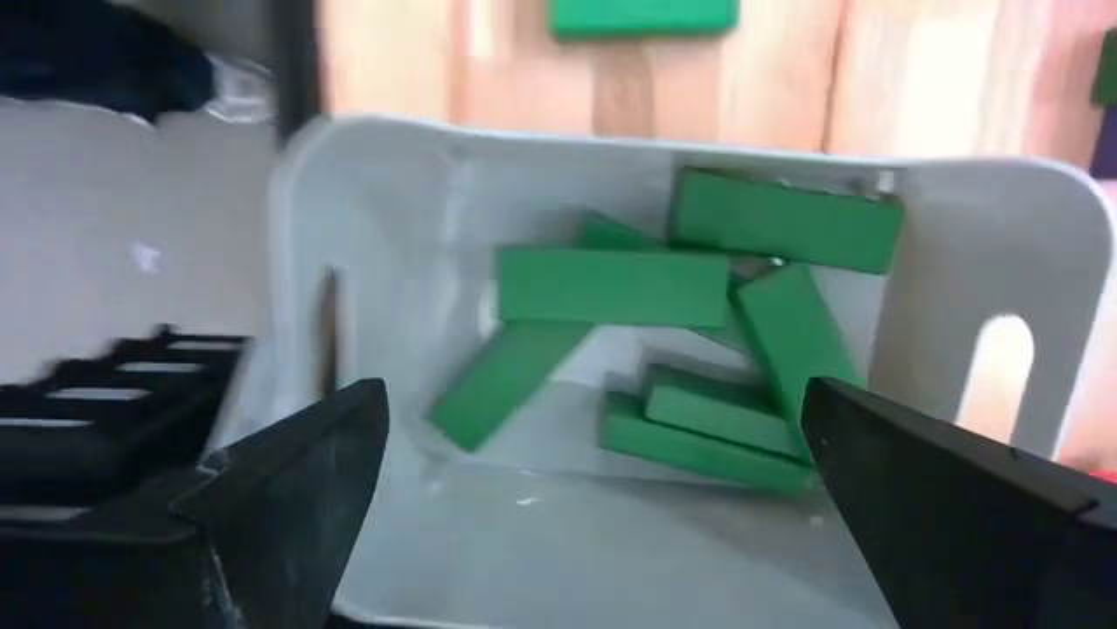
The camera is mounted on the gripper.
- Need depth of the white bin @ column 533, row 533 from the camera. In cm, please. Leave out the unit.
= 19.1
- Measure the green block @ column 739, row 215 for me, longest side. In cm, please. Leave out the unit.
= 7.2
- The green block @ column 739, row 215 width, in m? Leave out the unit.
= 0.022
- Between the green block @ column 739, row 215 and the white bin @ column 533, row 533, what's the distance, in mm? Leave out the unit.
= 127
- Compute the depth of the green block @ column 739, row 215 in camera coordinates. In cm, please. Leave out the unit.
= 18.9
